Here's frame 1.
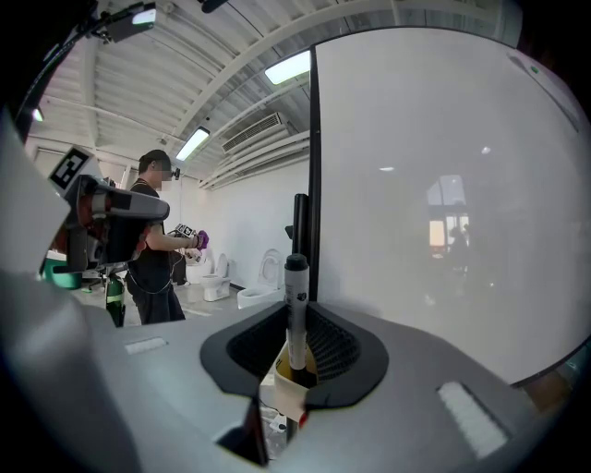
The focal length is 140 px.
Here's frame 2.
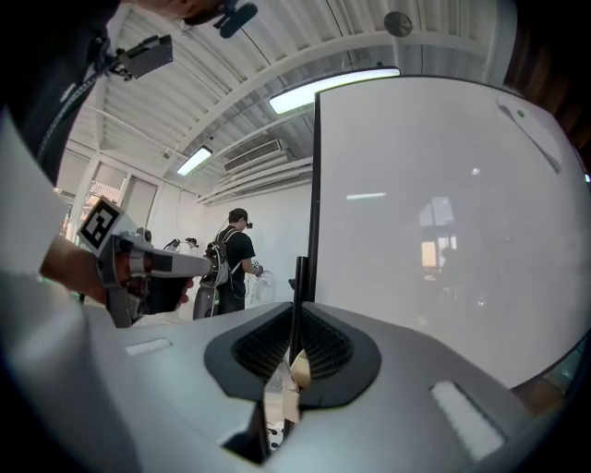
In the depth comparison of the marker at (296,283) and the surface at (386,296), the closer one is the surface at (386,296).
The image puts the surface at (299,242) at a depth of 86 inches.
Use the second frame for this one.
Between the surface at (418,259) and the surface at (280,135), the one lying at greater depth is the surface at (280,135).
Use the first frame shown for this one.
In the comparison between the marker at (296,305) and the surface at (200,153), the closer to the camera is the marker at (296,305).
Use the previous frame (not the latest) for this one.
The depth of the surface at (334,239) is 7 inches.
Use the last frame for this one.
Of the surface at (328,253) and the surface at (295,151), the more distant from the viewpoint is the surface at (295,151).
